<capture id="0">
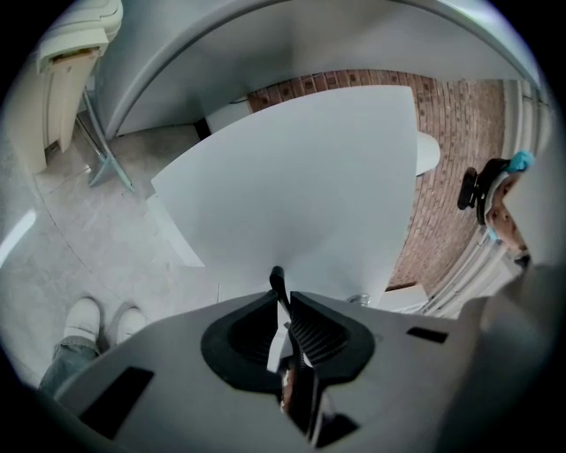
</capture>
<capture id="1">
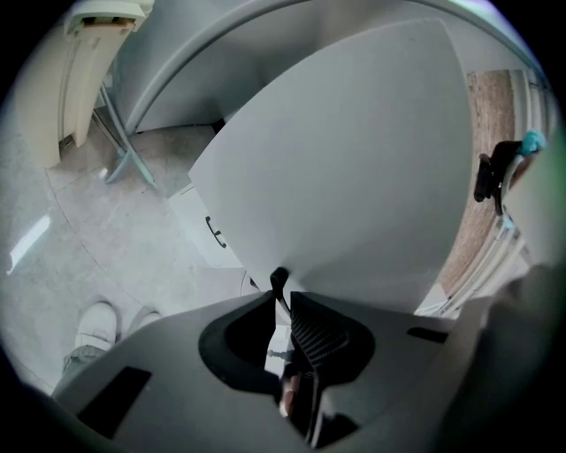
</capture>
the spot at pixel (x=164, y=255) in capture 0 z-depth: 41.3 centimeters.
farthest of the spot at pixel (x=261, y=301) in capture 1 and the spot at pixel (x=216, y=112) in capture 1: The spot at pixel (x=216, y=112) in capture 1.
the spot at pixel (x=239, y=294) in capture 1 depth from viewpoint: 65.1 centimeters.
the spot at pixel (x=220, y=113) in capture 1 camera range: 54.7 centimeters.
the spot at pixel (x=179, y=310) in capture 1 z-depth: 35.0 centimeters.
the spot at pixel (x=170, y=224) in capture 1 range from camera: 38.8 centimeters.
